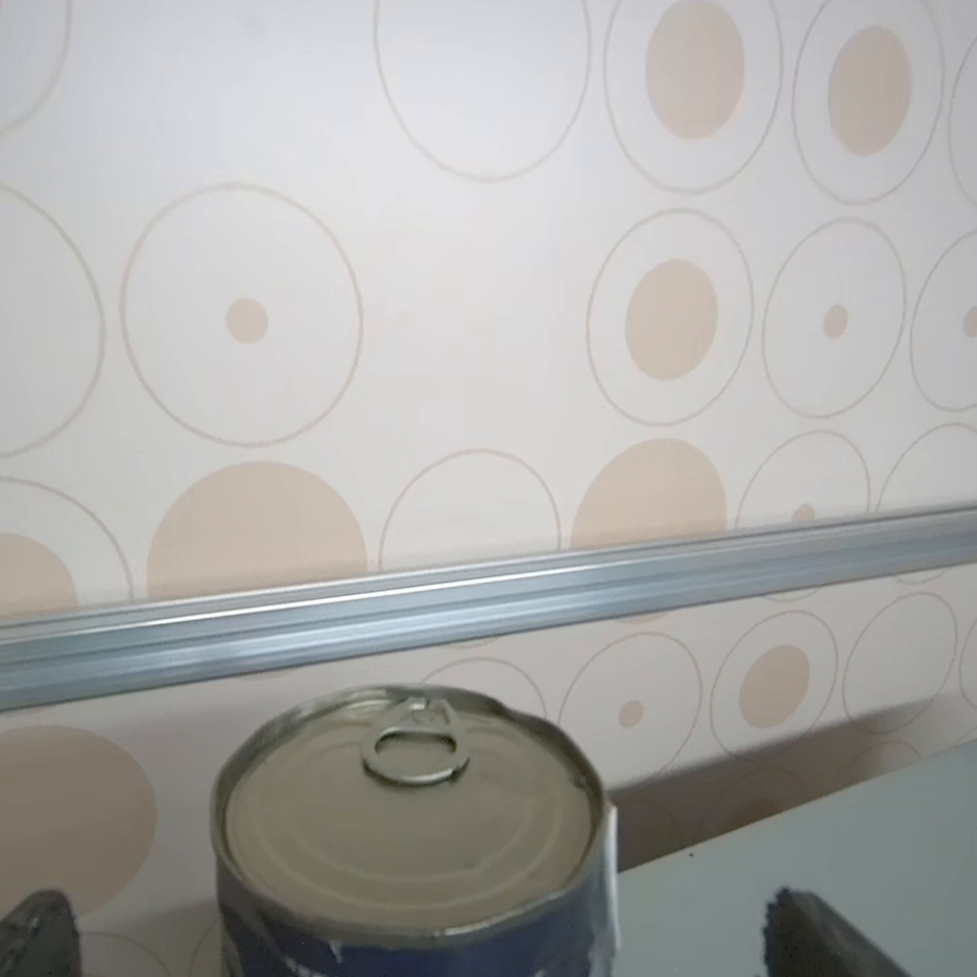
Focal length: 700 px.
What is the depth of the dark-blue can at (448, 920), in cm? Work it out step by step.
Real size ≈ 6.6 cm
Opposite edges: (221, 920), (610, 920)
Size in the image = 610 - 221 = 389 px
Depth = focal length · real size / size in the image = 700 · 6.6 / 389 = 11.9 cm
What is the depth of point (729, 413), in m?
0.402
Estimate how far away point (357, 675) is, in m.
0.374
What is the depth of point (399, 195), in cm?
31.9
